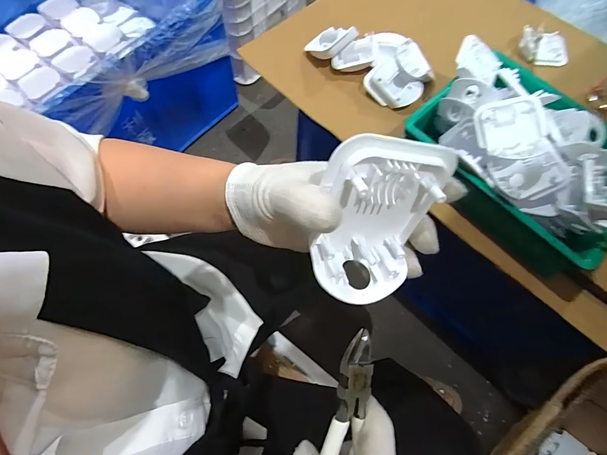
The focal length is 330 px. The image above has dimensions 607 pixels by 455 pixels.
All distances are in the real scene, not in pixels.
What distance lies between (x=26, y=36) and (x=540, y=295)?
4.478ft

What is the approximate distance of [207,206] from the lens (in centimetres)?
27.6

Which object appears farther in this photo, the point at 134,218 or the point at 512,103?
the point at 512,103

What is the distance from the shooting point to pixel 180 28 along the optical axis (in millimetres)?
744

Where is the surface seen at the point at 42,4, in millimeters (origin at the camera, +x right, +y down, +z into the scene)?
(-761, -651, 956)

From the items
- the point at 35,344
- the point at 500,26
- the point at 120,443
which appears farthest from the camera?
the point at 500,26

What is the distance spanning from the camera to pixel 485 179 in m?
0.491

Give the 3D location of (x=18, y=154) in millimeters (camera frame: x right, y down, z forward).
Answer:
(-187, -47, 215)

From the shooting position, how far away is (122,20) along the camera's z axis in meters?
1.003

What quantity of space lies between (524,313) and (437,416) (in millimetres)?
426

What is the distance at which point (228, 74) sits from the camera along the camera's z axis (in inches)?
39.57

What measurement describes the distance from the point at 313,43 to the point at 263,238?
1.876ft

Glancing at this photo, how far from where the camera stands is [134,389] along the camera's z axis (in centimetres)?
22.5

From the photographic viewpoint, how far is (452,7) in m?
0.761

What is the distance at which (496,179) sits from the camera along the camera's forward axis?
0.493m

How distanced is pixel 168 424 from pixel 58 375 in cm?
7.7

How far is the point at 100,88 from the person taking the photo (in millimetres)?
686

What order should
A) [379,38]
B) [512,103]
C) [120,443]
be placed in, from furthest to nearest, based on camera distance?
1. [379,38]
2. [512,103]
3. [120,443]

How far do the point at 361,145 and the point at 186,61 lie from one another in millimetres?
797

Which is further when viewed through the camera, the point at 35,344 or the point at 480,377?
the point at 480,377

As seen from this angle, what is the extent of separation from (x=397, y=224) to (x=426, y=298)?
2.169ft

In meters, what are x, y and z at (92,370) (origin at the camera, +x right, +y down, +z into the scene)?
(-0.134, 0.091, 0.209)

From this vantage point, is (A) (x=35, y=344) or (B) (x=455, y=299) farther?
(B) (x=455, y=299)
